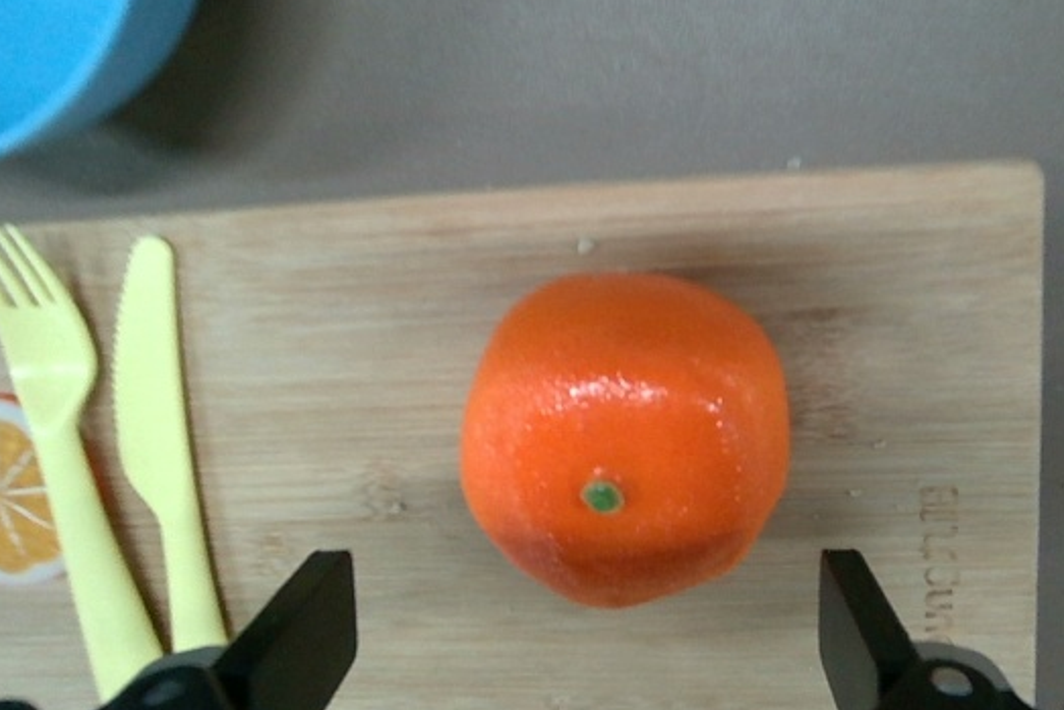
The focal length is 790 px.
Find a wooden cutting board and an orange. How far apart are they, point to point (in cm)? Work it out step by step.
Wooden cutting board: at (336, 320), depth ≈ 21.4 cm
Orange: at (625, 438), depth ≈ 15.6 cm
Gap in the image plane ≈ 8.2 cm
Depth gap = 21.4 − 15.6 = 5.8 cm
Total distance = √(gap in the image plane² + depth gap²) = √(8.2² + 5.8²) = 10.0 cm
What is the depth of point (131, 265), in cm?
21.4
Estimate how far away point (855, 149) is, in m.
0.210
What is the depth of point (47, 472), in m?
0.220
